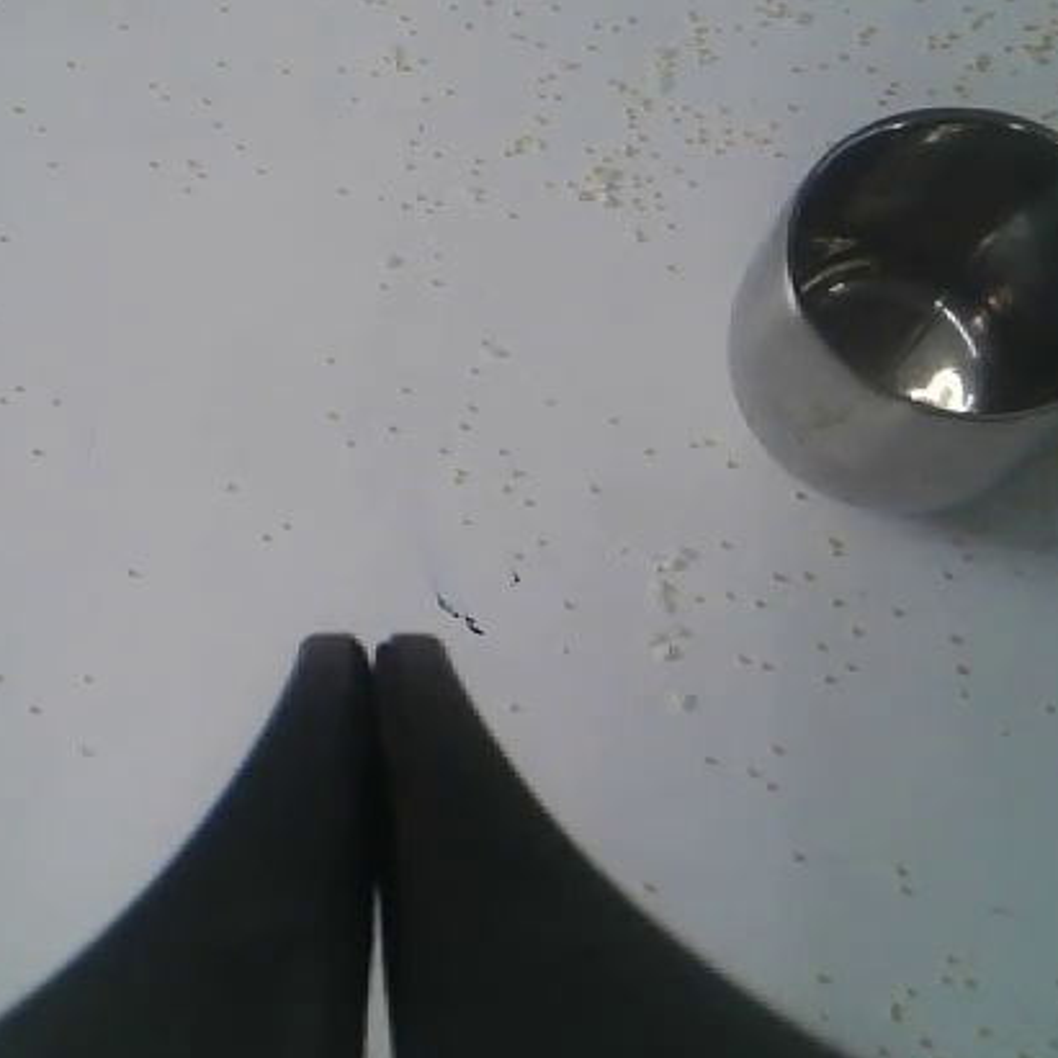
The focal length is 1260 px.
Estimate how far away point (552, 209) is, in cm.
34.6
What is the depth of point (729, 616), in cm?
30.3
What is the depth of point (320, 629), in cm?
31.3
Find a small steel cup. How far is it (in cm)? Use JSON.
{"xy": [953, 281], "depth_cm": 30.1}
